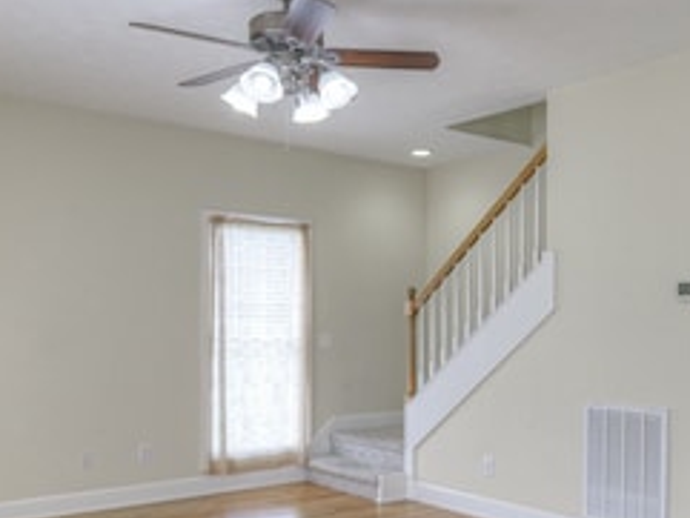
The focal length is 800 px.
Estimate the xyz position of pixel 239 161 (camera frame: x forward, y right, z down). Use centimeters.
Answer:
(676, -80, -76)

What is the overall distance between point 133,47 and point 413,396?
10.3 ft

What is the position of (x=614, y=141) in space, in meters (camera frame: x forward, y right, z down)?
(4.76, 1.66, -0.70)

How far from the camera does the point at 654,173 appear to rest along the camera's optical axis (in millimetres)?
4499

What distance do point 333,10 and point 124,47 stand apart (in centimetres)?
156

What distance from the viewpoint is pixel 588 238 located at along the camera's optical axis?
4.88 metres

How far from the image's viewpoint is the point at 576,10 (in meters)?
3.84

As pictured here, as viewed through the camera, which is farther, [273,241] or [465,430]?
[273,241]

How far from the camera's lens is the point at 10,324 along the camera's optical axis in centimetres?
577

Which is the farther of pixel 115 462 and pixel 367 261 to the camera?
pixel 367 261

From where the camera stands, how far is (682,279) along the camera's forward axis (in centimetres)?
429

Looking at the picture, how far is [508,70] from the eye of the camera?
4785 millimetres

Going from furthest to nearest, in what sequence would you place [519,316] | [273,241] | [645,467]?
[273,241], [519,316], [645,467]

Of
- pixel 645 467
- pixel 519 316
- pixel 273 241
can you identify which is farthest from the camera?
pixel 273 241

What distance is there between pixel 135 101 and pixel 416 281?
10.4 feet

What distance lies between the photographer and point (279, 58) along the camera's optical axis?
3.58 meters

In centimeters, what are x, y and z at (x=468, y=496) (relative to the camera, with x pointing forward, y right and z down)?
(559, 91, 173)

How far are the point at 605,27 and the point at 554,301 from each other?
1.78 m

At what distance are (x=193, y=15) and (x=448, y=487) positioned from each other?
363 centimetres

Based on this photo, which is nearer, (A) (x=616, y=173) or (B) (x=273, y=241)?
(A) (x=616, y=173)

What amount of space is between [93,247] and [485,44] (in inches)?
130

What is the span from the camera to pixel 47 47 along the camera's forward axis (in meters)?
4.77

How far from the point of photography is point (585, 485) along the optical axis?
4738mm
